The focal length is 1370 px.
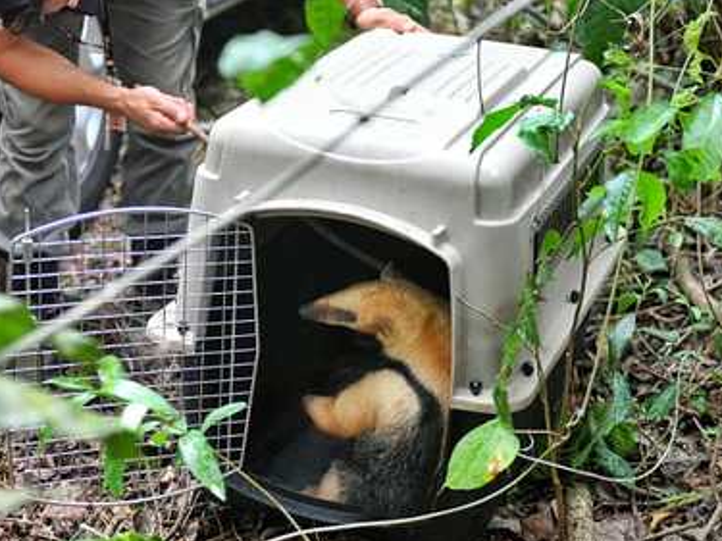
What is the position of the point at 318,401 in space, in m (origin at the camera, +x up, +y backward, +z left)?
(-0.26, -2.75, 0.08)

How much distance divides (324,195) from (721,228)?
27.7 inches

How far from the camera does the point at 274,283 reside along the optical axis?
2.77 m

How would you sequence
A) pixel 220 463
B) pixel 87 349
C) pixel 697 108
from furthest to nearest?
pixel 220 463 > pixel 697 108 > pixel 87 349

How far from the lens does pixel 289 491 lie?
267 cm

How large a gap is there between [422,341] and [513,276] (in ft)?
1.09

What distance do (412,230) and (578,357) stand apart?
30.6 inches

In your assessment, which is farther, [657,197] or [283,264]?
[283,264]

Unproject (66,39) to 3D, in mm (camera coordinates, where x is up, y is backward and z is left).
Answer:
(527, -3119, 672)

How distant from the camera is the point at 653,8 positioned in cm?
245

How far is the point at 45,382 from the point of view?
2517 mm

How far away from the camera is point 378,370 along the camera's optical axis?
267 centimetres

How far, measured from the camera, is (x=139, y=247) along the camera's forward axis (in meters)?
3.46

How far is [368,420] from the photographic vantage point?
8.75 ft

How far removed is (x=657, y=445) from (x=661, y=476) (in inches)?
3.1

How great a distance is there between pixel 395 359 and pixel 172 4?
1.20m

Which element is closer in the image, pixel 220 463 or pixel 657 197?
pixel 657 197

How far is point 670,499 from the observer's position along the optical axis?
2.59m

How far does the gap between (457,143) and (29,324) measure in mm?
1452

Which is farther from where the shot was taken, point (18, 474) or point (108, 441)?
point (18, 474)

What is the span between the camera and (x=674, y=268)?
3.28 m

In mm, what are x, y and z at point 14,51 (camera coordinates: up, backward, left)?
(456, -2843, 719)

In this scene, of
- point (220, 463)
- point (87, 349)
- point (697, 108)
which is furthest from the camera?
point (220, 463)
